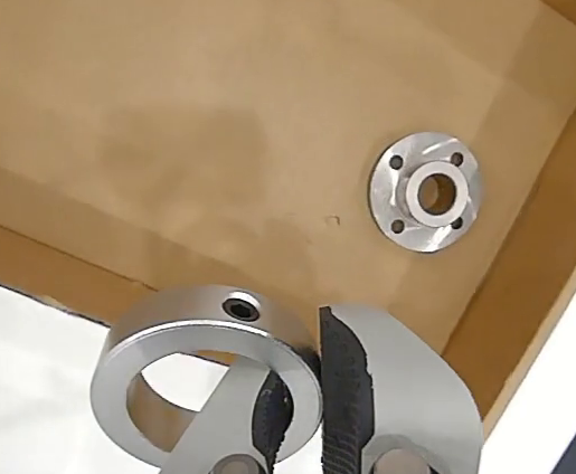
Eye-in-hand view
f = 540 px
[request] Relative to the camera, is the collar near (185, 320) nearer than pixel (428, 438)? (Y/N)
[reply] N
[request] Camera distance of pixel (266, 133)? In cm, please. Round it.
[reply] About 26cm from the camera.
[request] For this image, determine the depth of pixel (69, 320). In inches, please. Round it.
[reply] Roughly 11in from the viewpoint.
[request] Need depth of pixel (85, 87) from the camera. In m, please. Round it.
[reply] I'd say 0.26m.
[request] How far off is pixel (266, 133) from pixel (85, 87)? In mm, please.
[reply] 78mm or so.
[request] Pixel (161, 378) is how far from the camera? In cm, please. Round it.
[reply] I'd say 28cm.
